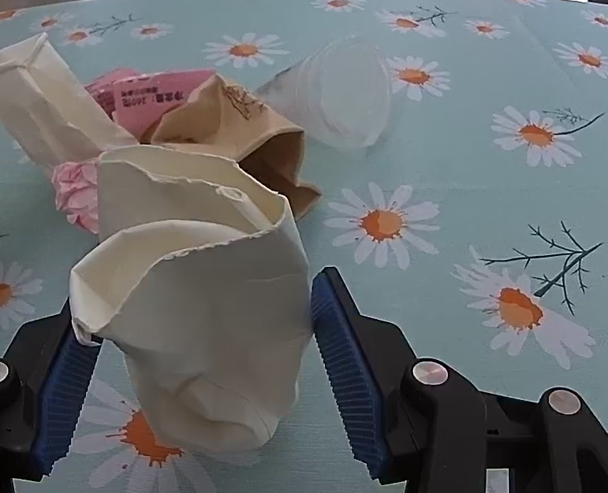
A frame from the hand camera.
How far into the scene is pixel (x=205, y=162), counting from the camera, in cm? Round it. 10 cm
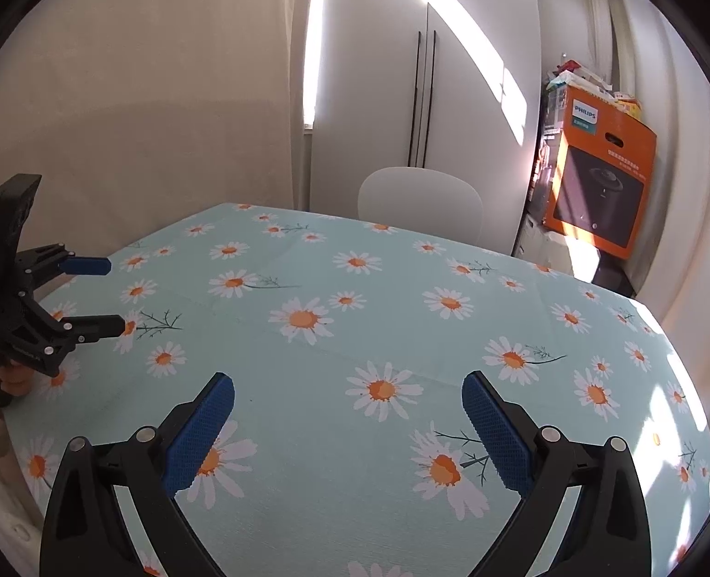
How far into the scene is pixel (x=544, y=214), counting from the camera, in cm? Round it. 78 cm
